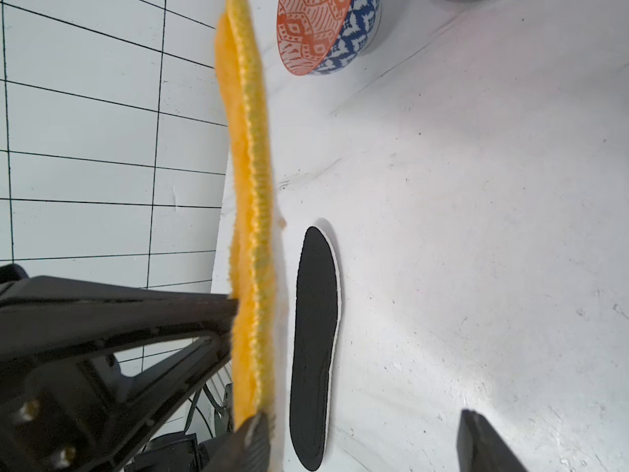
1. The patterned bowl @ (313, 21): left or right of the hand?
left
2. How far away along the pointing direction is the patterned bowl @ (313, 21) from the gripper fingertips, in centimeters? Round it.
30
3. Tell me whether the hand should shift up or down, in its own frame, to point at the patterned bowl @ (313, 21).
up
